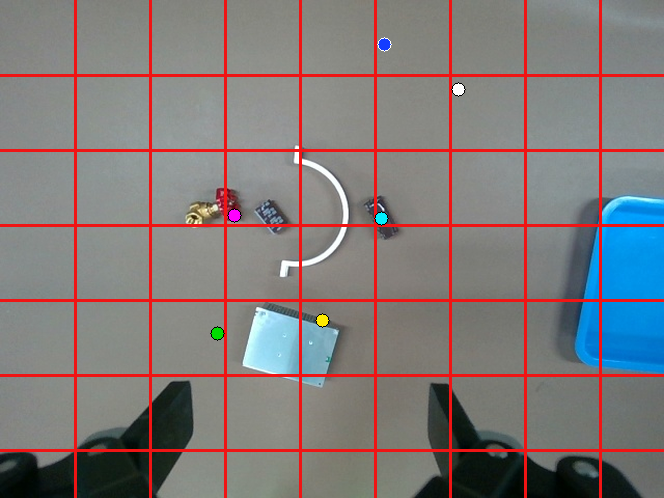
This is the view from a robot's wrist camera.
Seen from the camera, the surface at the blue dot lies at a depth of 58.5 cm.
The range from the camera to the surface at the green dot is 65.6 cm.
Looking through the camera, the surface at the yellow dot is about 64.4 cm away.
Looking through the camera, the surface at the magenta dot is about 59.7 cm away.
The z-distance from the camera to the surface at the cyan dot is 60.1 cm.
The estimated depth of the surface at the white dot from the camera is 59.3 cm.
